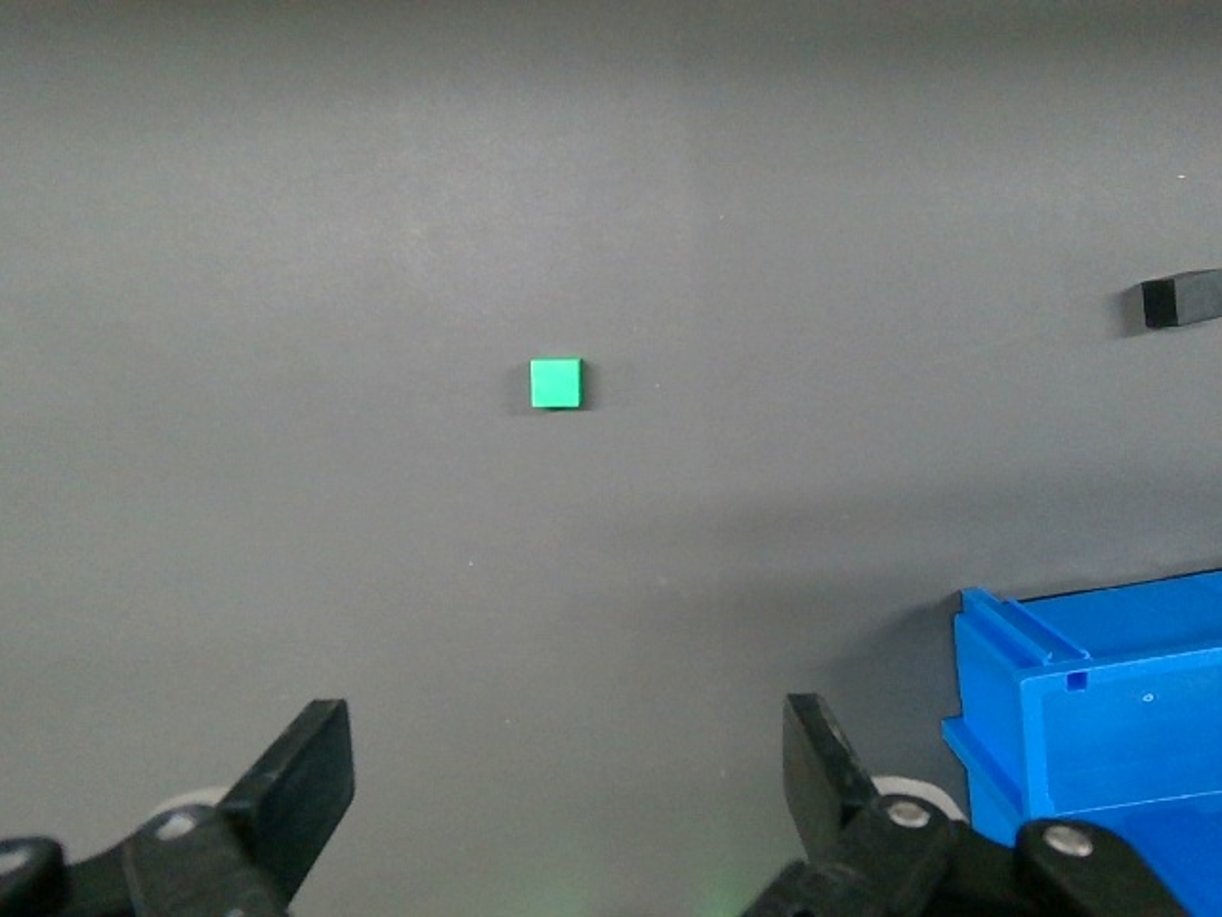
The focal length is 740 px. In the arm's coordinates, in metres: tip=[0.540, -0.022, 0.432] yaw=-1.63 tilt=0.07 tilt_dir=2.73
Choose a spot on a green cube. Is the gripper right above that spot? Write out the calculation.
Green cube: pixel (554, 373)
Spot straight below the gripper: (617, 459)
Gap right in the image ≈ -0.044 m
Gap up in the image ≈ 0.071 m
Image right, in the arm's axes = (cos(yaw), sin(yaw)) = (cos(-1.63), sin(-1.63)) = (-0.059, -0.998)
Image up, in the arm's axes = (-sin(yaw), cos(yaw)) = (0.998, -0.059)
Move = gap right · image right + gap up · image up = -0.044 · (-0.059, -0.998) + 0.071 · (0.998, -0.059) = (0.073, 0.040) m
Target = tip + move = (0.540, -0.022) + (0.073, 0.040) = (0.613, 0.018) m
Distance to move = √(0.073² + 0.040²) = 0.083 m
Lined up (within 0.02 m)? 0.083 ≥ 0.02, so no
